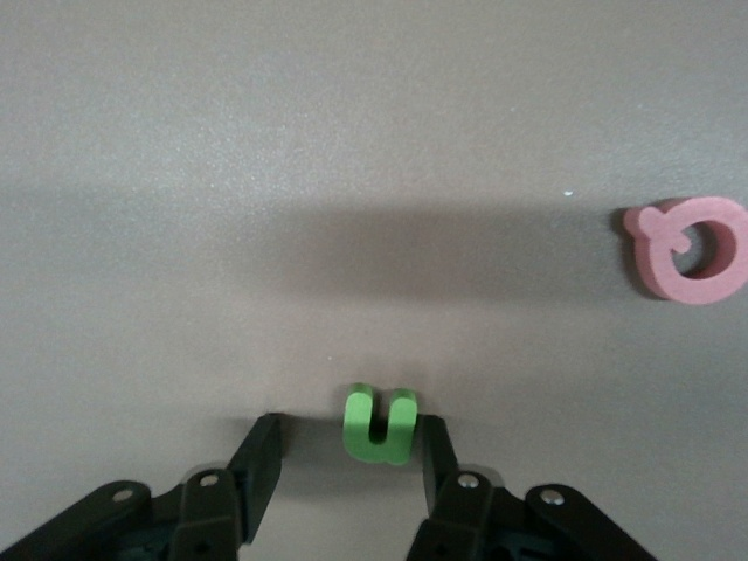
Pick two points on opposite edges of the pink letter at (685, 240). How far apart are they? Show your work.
Actual size: about 3.2 cm
Edge pixels: (685, 199), (685, 303)
Size in the image = 303 - 199 = 104 px
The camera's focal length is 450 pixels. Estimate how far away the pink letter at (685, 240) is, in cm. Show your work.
Depth = focal length * actual size / size in the image = 450 * 3.2 / 104 = 13.8 cm
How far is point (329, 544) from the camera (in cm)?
16.4
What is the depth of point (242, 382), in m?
0.154
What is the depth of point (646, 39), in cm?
13.3
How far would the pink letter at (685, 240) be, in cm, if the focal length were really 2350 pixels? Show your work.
Depth = focal length * actual size / size in the image = 2350 * 3.2 / 104 = 72.3 cm
